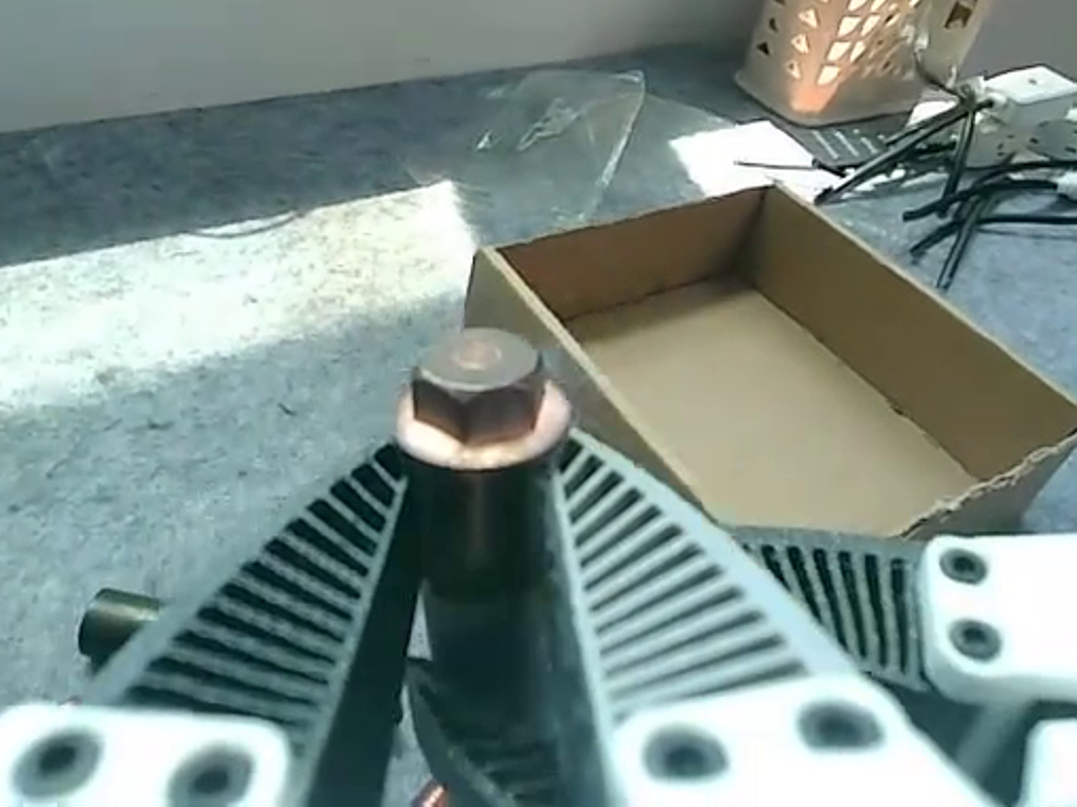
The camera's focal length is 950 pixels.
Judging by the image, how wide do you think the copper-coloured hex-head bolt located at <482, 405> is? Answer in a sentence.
Width-wise, the copper-coloured hex-head bolt located at <482, 405> comes in at 0.019m.
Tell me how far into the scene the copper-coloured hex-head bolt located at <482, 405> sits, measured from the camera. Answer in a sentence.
The estimated depth of the copper-coloured hex-head bolt located at <482, 405> from the camera is 0.103m.
